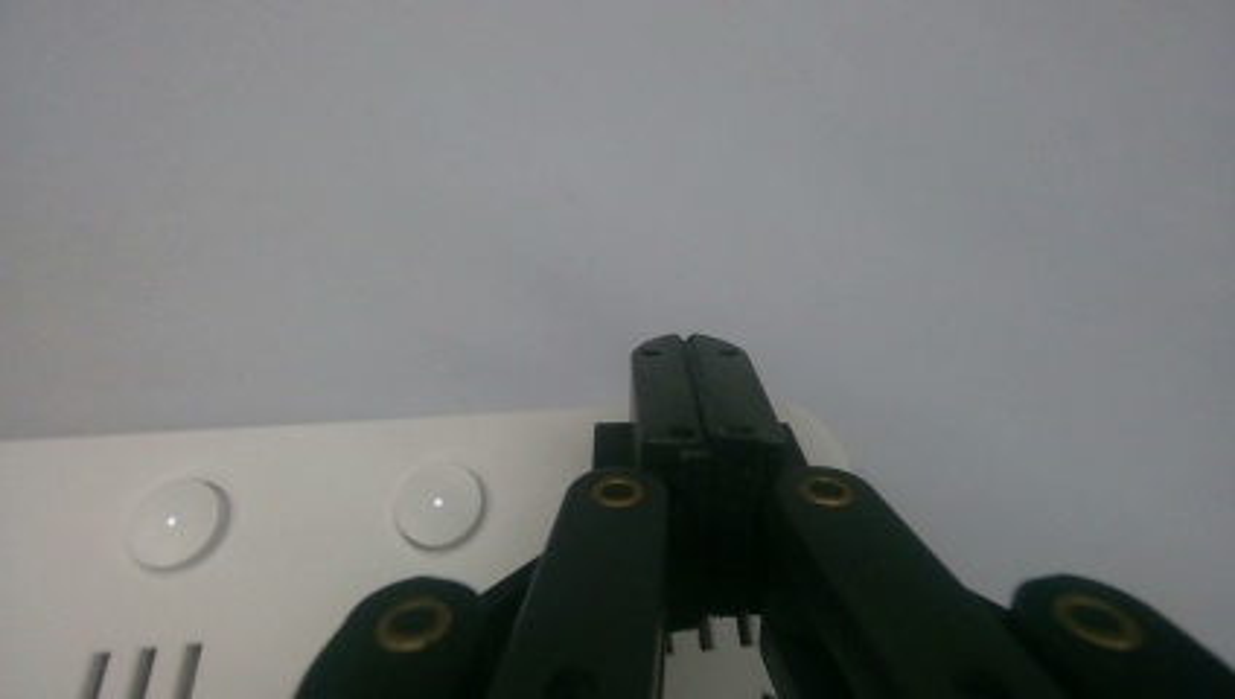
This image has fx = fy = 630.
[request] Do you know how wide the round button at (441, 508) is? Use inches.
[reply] 0.6 in
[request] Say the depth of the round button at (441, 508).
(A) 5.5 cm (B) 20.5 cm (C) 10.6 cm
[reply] (C) 10.6 cm
